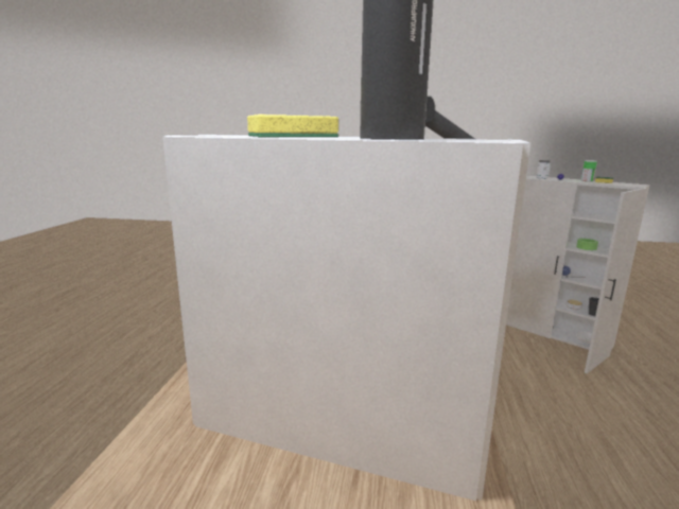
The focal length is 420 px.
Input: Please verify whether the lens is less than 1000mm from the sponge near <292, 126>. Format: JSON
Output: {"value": true}
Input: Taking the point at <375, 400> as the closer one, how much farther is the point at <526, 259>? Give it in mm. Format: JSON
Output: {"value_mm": 2185}
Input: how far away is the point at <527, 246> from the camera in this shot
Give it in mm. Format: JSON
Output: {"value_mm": 2688}
